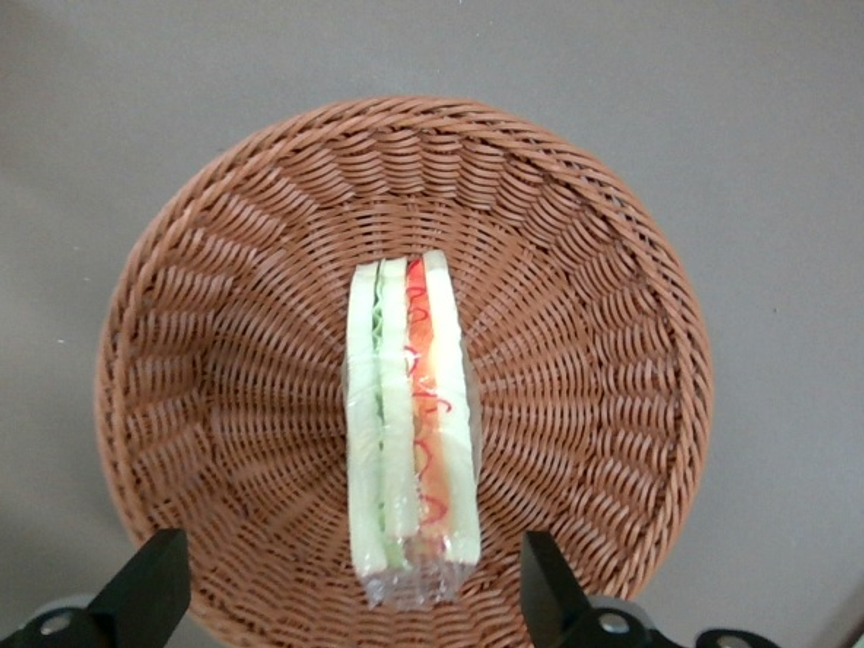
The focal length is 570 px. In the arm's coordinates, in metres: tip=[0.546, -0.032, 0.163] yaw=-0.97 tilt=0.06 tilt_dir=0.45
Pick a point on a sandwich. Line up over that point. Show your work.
Sandwich: pixel (409, 431)
Going straight down, the gripper lands at: (367, 481)
Offset right in the image ≈ 0.017 m
Offset up in the image ≈ 0.018 m
Image right, in the arm's axes = (cos(yaw), sin(yaw)) = (cos(-0.97), sin(-0.97)) = (0.565, -0.825)
Image up, in the arm's axes = (-sin(yaw), cos(yaw)) = (0.825, 0.565)
Move = offset right × image right + offset up × image up = 0.017 × (0.565, -0.825) + 0.018 × (0.825, 0.565) = (0.024, -0.004) m
Target = tip + move = (0.546, -0.032) + (0.024, -0.004) = (0.570, -0.036) m
Distance to move = √(0.024² + (-0.004)²) = 0.024 m
Lined up before the move (within 0.02 m)? 0.024 ≥ 0.02, so no
